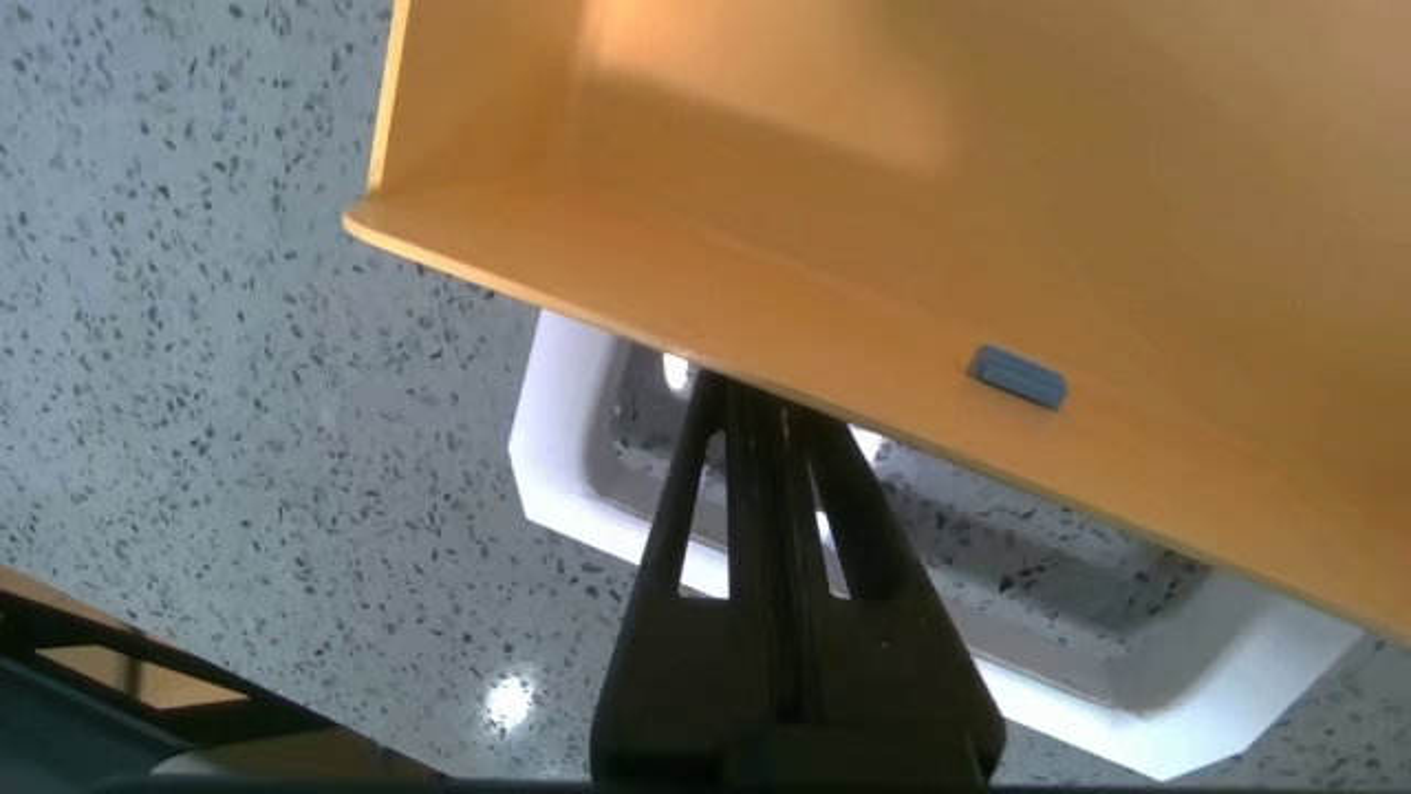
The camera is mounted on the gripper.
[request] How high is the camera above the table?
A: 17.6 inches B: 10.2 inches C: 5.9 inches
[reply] C
